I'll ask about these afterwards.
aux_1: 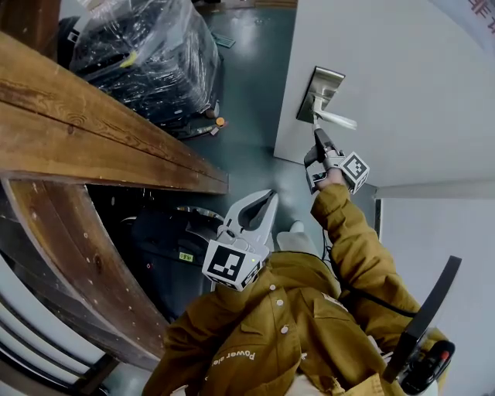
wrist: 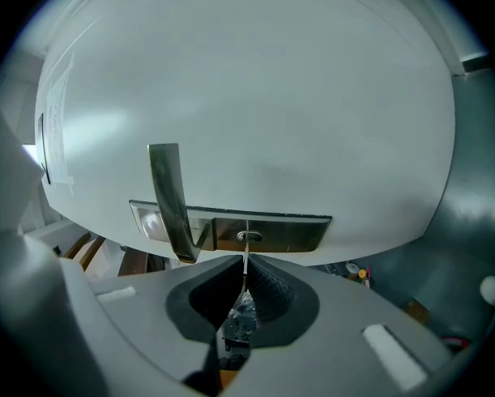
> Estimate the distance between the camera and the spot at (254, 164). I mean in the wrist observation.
137 millimeters
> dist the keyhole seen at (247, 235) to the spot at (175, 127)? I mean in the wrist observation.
169 millimeters
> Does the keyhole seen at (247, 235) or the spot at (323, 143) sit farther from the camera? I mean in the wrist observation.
The keyhole seen at (247, 235)
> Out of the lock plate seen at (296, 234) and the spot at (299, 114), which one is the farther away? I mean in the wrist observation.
The lock plate seen at (296, 234)
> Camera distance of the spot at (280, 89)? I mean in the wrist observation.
101 millimeters
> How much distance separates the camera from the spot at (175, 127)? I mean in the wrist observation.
117 millimeters
